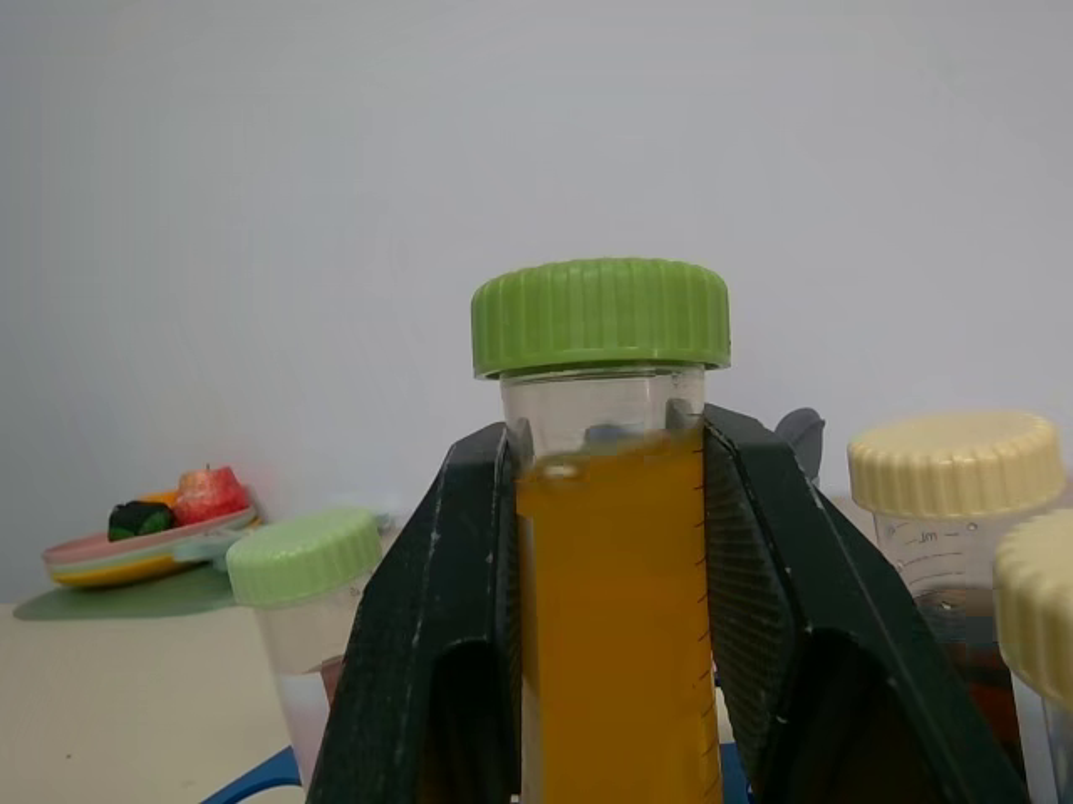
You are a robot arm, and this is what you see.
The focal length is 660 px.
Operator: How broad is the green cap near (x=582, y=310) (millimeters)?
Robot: 11 millimeters.
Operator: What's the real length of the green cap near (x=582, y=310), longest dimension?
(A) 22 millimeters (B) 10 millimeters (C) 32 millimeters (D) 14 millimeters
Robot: C
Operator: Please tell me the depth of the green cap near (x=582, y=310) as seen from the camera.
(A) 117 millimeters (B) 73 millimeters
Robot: B
